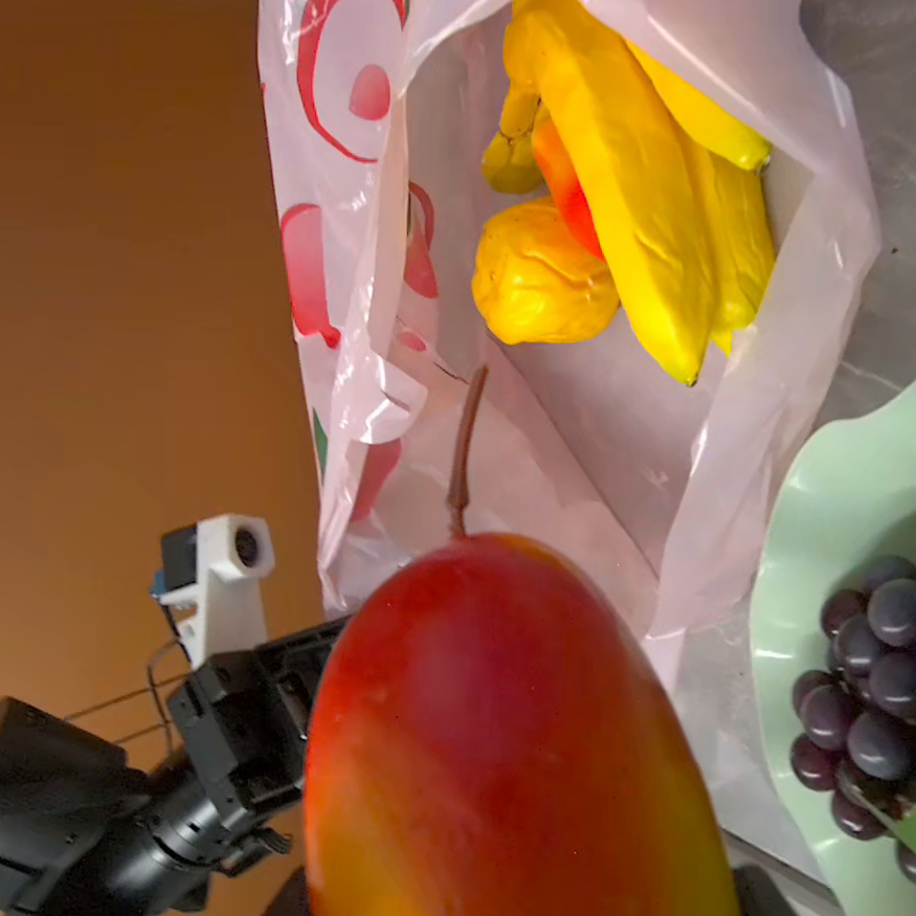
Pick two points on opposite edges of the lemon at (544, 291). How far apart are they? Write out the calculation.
Physical size ≈ 7.1 cm
Opposite edges: (487, 224), (584, 339)
Size in the image = √((584 − 487)² + (339 − 224)²) = 150 px
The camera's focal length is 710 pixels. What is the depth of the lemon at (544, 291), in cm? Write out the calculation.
Distance = focal length × physical size / size in the image = 710 × 7.1 / 150 = 33.6 cm
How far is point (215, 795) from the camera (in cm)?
31.0
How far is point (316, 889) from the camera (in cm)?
7.9
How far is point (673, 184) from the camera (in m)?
0.256
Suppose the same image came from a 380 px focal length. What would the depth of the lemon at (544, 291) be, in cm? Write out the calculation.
Distance = focal length × physical size / size in the image = 380 × 7.1 / 150 = 18.0 cm
